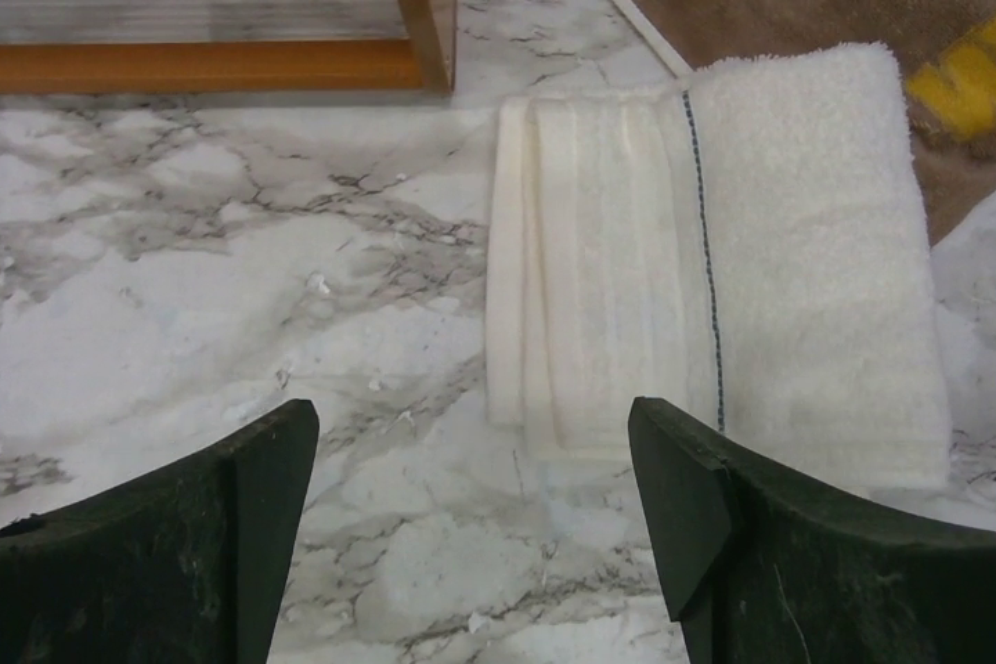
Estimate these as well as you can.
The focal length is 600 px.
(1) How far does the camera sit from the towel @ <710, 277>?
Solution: 0.237 meters.
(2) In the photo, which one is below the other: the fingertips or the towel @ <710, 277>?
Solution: The fingertips.
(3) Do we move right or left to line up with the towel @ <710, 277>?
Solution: Right.
